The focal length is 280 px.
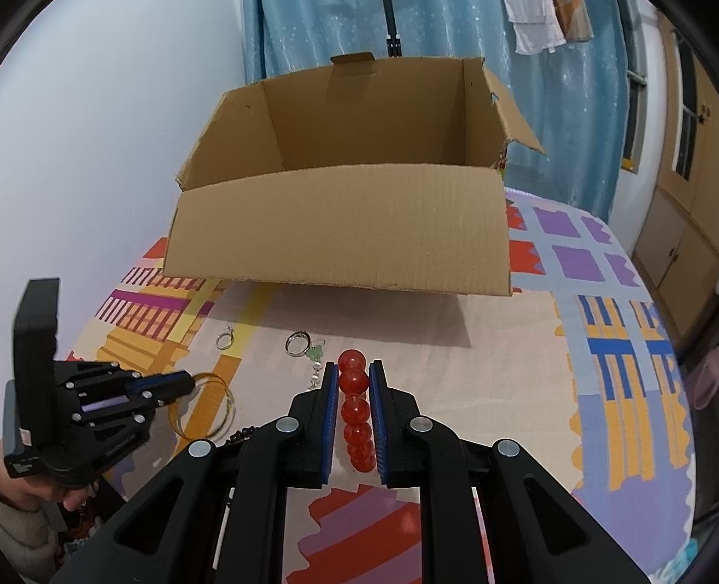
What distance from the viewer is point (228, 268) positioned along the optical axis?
21.4cm

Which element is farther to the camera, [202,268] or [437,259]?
[202,268]

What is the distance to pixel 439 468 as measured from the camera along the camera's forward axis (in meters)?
0.060

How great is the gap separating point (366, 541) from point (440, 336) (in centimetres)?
16.6

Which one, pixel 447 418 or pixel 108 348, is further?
pixel 108 348

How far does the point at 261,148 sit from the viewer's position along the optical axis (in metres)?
0.381

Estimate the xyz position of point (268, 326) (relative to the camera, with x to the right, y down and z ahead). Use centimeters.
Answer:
(-8.6, 3.3, 25.7)

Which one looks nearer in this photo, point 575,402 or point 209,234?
point 575,402

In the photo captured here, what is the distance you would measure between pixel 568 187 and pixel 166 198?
178.1cm

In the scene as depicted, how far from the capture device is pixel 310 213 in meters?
0.201

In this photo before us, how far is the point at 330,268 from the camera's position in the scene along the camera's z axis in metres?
0.192

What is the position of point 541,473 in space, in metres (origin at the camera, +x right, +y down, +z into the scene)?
(0.048, 0.046, 0.051)

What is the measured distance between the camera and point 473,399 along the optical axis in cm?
18.2

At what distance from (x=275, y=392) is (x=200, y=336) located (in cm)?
11.7

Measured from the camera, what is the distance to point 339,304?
0.874ft

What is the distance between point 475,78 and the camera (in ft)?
0.755

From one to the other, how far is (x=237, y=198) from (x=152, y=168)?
2.952 ft
